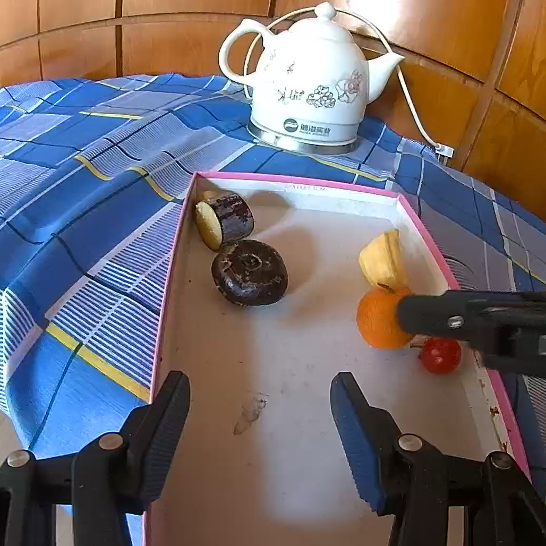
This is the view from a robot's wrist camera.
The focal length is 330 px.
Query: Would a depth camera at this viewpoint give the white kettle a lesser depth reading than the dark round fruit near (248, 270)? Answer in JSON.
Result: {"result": "no"}
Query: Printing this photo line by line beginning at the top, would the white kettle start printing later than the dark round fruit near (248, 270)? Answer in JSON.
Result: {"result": "no"}
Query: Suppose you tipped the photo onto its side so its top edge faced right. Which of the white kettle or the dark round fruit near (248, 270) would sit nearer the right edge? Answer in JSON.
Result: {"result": "the white kettle"}
